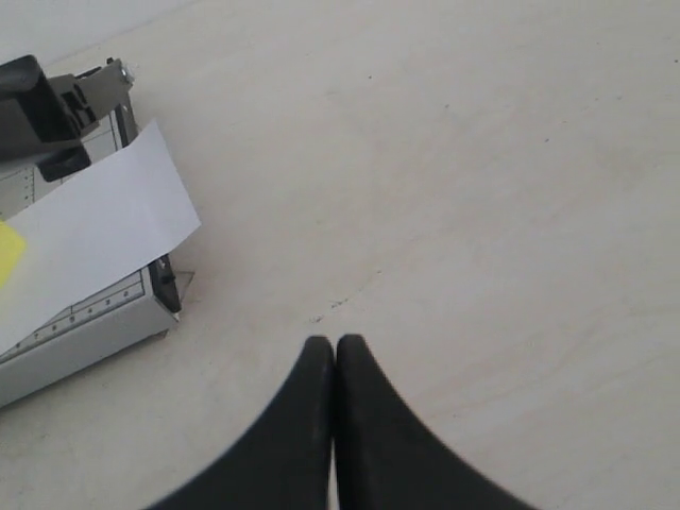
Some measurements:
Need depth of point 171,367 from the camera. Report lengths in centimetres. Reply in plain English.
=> It's about 29.1 cm away.
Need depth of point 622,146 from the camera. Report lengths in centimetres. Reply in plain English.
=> It's about 31.2 cm away.
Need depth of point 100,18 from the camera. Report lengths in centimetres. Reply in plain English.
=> It's about 51.3 cm away.
